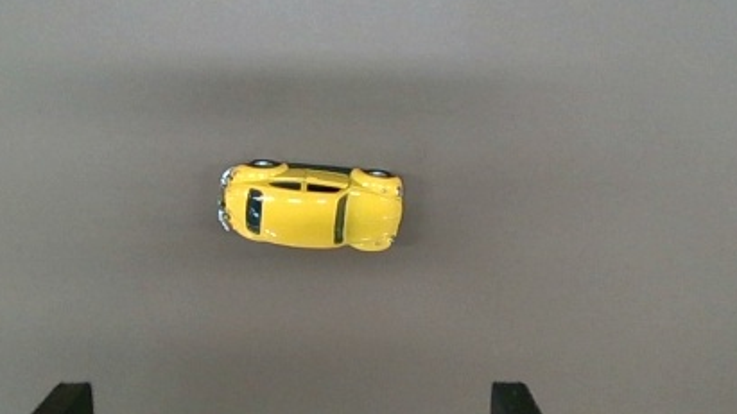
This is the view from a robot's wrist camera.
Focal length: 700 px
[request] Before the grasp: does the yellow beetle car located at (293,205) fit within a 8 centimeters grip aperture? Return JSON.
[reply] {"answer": true}
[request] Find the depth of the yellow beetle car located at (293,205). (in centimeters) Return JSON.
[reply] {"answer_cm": 39.0}
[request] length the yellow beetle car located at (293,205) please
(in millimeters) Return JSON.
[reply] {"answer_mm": 108}
